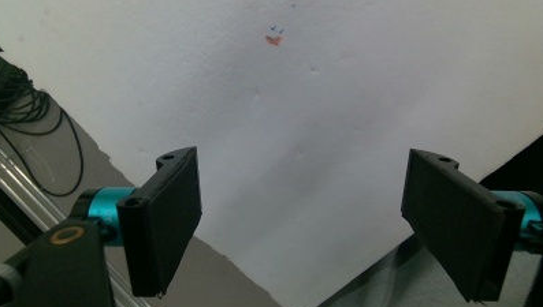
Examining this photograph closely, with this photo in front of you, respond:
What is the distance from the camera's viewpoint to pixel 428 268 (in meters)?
0.213

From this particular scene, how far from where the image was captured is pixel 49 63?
0.595ft

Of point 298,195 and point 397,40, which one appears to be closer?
point 397,40

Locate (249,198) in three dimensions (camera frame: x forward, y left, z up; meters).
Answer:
(0.177, 0.013, -0.027)

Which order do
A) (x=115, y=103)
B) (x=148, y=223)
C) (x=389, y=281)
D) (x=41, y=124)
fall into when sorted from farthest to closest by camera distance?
(x=41, y=124)
(x=389, y=281)
(x=115, y=103)
(x=148, y=223)

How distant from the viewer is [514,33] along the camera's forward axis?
5.53 inches

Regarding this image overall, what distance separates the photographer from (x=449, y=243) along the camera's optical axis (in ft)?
0.267

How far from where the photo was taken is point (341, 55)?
6.07 inches

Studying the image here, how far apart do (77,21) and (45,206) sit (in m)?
0.798

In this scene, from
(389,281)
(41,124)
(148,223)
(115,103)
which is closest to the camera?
(148,223)

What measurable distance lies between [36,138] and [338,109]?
0.877 m

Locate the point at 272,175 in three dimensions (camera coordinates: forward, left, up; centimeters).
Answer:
(17.2, -0.1, -1.3)

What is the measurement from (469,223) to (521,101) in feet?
0.371

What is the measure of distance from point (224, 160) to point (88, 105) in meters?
0.093

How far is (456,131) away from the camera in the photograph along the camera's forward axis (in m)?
0.153

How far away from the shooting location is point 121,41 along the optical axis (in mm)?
172

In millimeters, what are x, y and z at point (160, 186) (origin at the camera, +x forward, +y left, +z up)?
(75, 28, -8)

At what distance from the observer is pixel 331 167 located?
0.166 meters

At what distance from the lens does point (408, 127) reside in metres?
0.156

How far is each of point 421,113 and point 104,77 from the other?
0.182 m

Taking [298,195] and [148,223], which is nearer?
[148,223]

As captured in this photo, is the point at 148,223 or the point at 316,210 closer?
the point at 148,223
